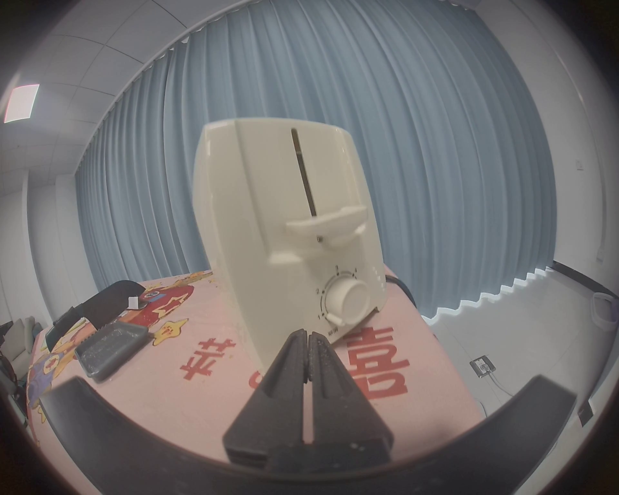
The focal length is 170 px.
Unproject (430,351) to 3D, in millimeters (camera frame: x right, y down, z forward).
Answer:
(80, 69, 84)

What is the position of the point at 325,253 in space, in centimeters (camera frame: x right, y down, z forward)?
(1.0, 0.4, 10.1)

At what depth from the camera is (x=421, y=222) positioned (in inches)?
32.99

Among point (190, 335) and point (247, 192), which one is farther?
point (190, 335)

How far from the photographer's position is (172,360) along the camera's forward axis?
0.376 ft

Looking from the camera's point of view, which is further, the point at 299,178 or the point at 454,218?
the point at 454,218

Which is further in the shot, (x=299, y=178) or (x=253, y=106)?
(x=253, y=106)

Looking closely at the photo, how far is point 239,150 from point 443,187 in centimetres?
109.0

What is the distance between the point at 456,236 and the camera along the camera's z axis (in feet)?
2.672

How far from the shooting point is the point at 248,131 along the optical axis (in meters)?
0.078

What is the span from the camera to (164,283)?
1.433 ft

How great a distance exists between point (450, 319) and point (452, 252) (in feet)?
1.652

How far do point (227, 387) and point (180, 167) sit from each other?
136.5 cm

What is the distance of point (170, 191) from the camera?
927 mm

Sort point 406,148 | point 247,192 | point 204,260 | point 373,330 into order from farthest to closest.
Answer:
point 204,260, point 406,148, point 373,330, point 247,192

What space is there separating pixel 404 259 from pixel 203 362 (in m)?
1.024

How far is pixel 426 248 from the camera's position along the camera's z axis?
0.874m

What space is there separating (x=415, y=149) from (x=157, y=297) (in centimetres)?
122.9

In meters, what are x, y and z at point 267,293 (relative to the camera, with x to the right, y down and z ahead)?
(-0.022, 0.024, 0.085)

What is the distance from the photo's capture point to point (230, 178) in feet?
0.245

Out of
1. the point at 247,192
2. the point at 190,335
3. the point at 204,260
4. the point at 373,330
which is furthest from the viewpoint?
the point at 204,260

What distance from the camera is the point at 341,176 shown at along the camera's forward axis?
116mm

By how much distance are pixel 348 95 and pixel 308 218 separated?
3.460ft
